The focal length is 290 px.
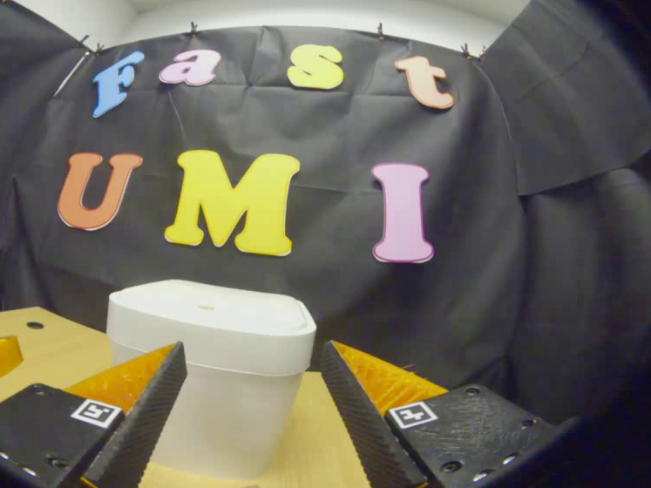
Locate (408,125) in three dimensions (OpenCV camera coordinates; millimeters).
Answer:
(277, -402, 765)

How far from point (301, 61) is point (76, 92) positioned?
3.115 ft

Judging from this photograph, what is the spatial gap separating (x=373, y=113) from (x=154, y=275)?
85.0 cm

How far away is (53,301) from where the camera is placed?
0.560m

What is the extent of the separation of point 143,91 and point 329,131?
0.695 m

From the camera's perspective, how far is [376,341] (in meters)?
0.708

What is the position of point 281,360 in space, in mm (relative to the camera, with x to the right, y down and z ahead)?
(-30, 106, 203)

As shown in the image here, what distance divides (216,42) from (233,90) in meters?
0.342

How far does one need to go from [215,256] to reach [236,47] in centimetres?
88.6

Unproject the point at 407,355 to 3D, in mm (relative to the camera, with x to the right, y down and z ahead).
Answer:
(249, 356, 711)

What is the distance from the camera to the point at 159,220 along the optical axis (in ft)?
2.192

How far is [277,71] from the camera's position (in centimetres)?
76.3

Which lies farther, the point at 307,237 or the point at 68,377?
the point at 307,237

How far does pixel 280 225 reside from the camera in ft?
2.333

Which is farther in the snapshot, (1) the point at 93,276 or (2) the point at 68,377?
(1) the point at 93,276

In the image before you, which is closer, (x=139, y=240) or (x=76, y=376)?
(x=76, y=376)

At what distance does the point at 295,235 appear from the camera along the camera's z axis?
2.349 feet

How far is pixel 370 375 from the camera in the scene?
0.120 metres

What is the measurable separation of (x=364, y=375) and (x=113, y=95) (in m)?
1.177

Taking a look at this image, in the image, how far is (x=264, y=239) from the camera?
70.4 cm

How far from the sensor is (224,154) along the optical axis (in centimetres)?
71.2
